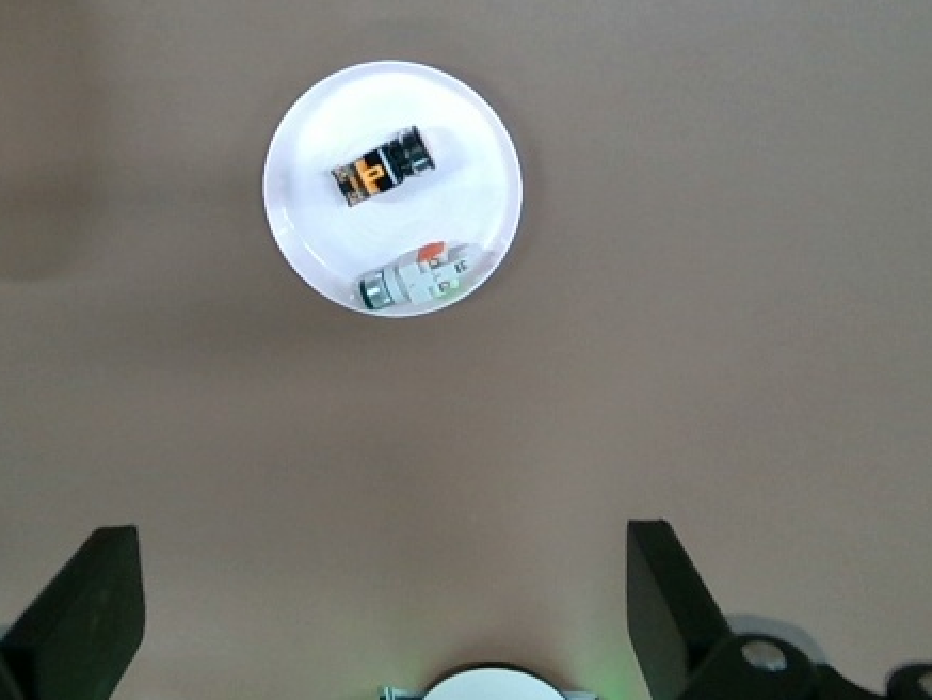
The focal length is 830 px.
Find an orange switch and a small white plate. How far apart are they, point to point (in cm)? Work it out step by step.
Orange switch: at (384, 169), depth: about 56.0 cm
Small white plate: at (299, 233), depth: about 60.3 cm
Difference across the image: about 7.8 cm
Depth difference = 60.3 - 56.0 = 4.3 cm
Total distance = sqrt(difference across the image^2 + depth difference^2) = sqrt(7.8^2 + 4.3^2) = 8.9 cm
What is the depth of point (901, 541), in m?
0.643
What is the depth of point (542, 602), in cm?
67.8
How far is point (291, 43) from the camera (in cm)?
58.4
